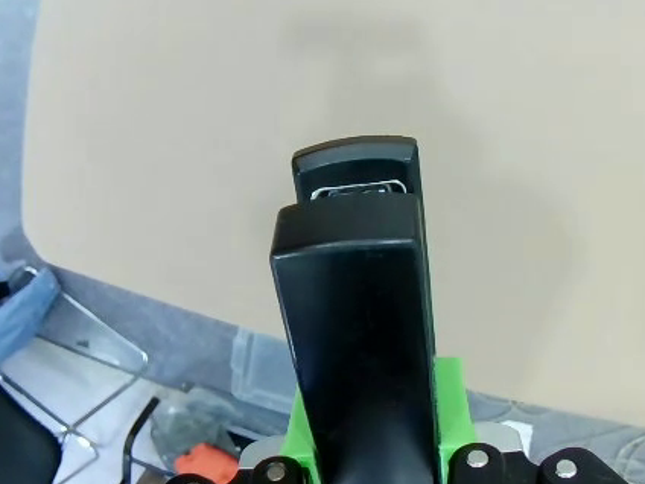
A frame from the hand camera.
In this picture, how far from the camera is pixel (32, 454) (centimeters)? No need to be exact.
130 cm
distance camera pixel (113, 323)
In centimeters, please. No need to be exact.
160 cm
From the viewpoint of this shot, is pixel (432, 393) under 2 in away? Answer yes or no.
no
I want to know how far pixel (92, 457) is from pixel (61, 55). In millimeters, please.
1935 mm
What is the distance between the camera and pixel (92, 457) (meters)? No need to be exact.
1.89 m
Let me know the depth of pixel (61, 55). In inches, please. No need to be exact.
14 in
